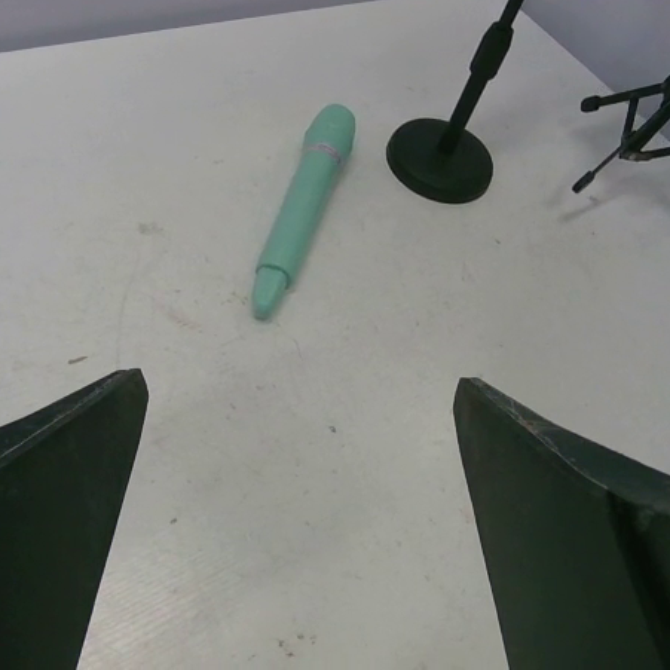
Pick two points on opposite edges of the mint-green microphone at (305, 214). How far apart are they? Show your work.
True size ≈ 3.2 cm
Endpoints: (283, 206), (319, 219)
Size in pixels = √((319 − 283)² + (219 − 206)²) = 38 px
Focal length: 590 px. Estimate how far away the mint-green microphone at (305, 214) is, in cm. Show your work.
Distance from the camera = focal length × true size / size in pixels = 590 × 3.2 / 38 = 49.7 cm
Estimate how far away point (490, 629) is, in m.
0.362
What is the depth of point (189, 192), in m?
0.508
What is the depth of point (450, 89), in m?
0.668
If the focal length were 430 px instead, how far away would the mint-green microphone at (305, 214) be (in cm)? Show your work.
Distance from the camera = focal length × true size / size in pixels = 430 × 3.2 / 38 = 36.2 cm
